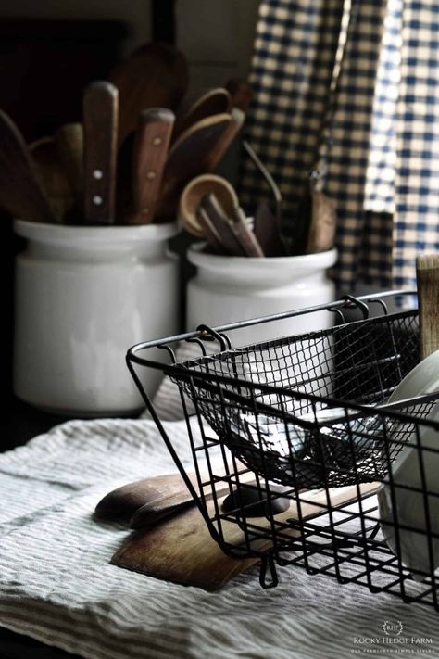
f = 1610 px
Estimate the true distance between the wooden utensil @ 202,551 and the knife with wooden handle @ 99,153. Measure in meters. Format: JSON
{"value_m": 0.48}
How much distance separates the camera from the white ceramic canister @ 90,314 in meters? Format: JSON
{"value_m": 1.52}
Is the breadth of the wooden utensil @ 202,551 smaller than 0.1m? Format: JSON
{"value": true}
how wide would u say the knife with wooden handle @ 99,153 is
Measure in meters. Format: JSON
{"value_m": 0.03}
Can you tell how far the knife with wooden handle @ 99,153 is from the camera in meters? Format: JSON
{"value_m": 1.46}
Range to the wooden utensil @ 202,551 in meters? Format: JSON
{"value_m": 1.10}
